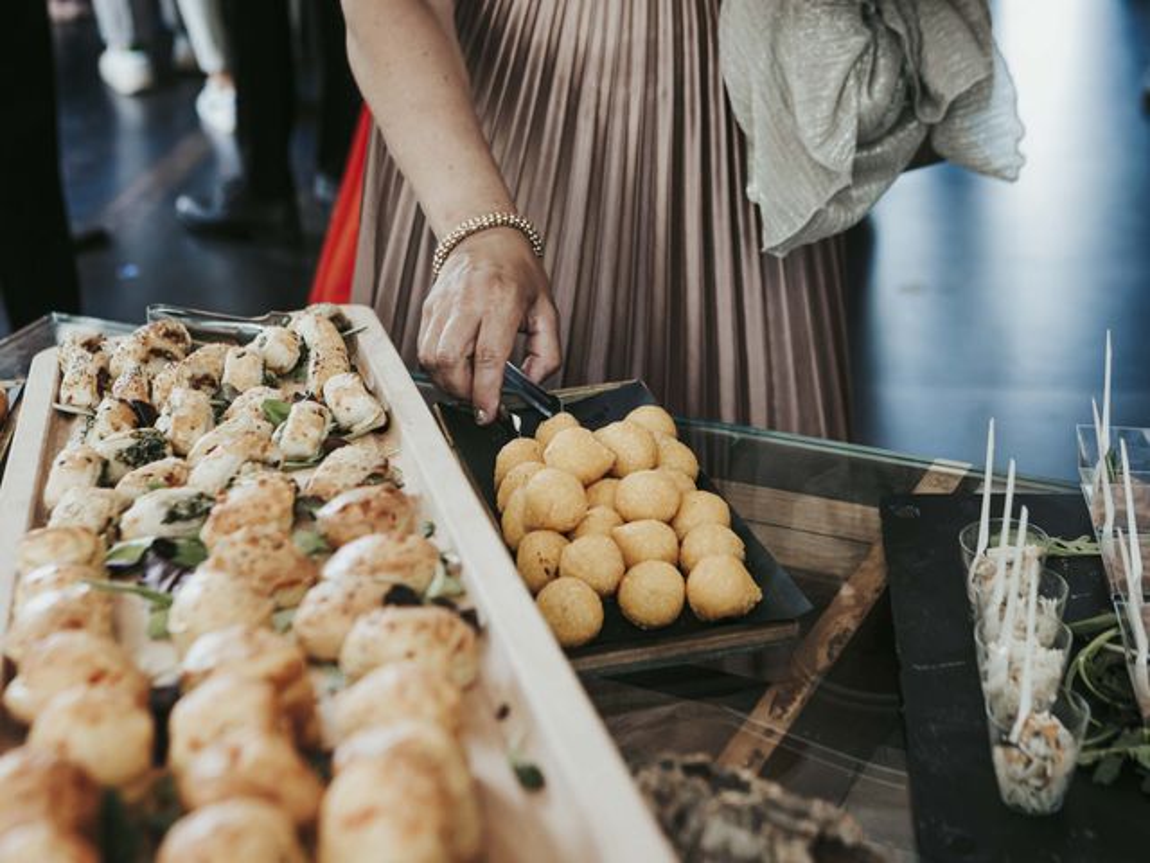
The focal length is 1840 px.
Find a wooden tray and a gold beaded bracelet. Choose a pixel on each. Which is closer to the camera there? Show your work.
Wooden tray: at (615, 622), depth ≈ 103.9 cm
Gold beaded bracelet: at (484, 225), depth ≈ 130.3 cm
Depths: 103.9 < 130.3
Closer: wooden tray
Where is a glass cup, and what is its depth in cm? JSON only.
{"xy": [1039, 754], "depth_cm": 90.0}
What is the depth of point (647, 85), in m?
1.515
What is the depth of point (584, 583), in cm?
104.8
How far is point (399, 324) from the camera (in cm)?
160.9
